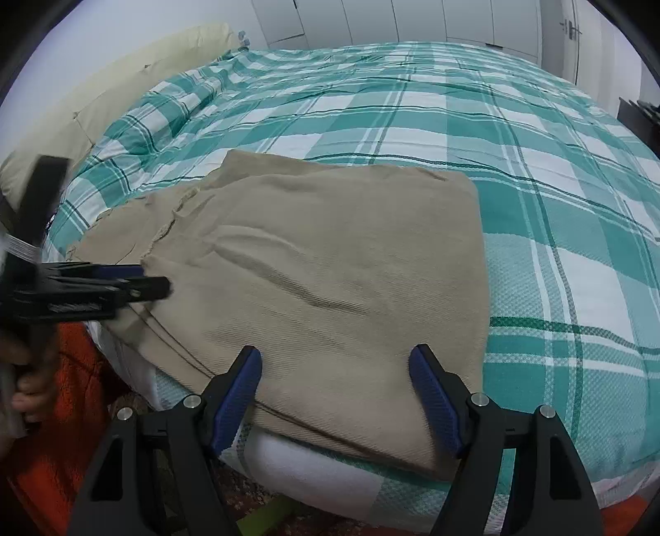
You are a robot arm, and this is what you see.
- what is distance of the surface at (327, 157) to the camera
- 27.1 cm.
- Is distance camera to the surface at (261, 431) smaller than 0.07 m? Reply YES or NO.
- NO.
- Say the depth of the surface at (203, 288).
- 16.6 cm.
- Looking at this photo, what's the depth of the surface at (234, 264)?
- 16.9 cm.
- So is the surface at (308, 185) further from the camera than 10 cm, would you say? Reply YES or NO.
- YES.
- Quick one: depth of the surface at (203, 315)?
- 15.0 cm.
